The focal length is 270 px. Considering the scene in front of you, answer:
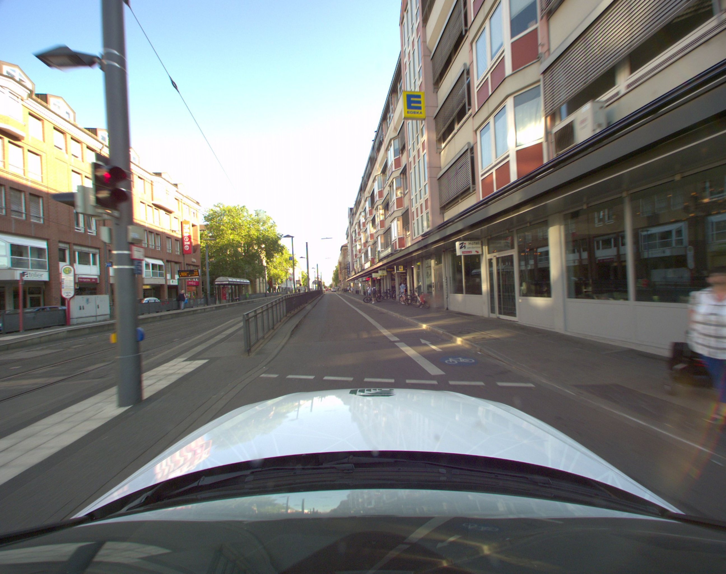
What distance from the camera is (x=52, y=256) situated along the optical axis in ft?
71.4

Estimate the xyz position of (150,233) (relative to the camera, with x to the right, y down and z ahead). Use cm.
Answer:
(-2759, -643, 3440)

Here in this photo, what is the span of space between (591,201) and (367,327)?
24.2ft

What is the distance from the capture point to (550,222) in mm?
7060

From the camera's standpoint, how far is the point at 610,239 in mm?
10631

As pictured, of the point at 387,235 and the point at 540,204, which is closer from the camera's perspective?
the point at 540,204

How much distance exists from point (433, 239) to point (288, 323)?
718 cm

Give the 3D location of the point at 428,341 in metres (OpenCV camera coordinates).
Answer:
(1.67, 1.53, 7.54)

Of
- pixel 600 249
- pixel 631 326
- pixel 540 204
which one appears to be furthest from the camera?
pixel 600 249

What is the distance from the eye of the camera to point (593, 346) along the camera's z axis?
560 centimetres

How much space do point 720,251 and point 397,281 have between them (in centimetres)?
1702

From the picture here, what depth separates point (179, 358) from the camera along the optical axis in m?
6.41

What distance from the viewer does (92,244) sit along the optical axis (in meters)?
25.4

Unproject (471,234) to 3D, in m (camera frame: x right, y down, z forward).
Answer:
(3.59, -1.76, 9.44)

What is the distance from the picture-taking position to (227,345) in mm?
7436

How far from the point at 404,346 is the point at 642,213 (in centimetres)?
978

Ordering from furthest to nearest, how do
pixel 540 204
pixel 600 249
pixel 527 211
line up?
pixel 600 249, pixel 527 211, pixel 540 204

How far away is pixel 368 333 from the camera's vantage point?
9.02m

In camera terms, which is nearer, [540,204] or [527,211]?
[540,204]

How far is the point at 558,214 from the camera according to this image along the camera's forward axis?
270 inches

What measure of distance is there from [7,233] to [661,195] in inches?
1370

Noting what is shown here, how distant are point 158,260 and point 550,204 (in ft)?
143

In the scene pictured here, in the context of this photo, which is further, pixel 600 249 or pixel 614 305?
pixel 600 249
